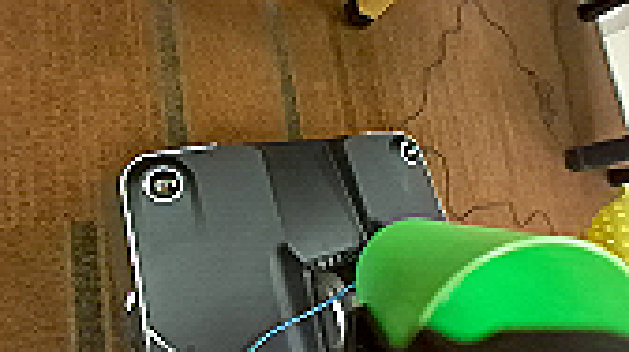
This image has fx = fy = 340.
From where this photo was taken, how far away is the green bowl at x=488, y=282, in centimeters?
The green bowl at x=488, y=282 sits about 16.1 cm away.

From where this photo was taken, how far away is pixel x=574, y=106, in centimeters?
Pixel x=574, y=106 sits about 223.9 cm away.

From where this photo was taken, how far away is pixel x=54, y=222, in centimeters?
Pixel x=54, y=222 sits about 63.4 cm away.

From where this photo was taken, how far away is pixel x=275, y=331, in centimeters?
Pixel x=275, y=331 sits about 48.6 cm away.

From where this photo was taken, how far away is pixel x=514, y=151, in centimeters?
Pixel x=514, y=151 sits about 166.8 cm away.

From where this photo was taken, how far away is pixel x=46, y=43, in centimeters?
Pixel x=46, y=43 sits about 69.3 cm away.

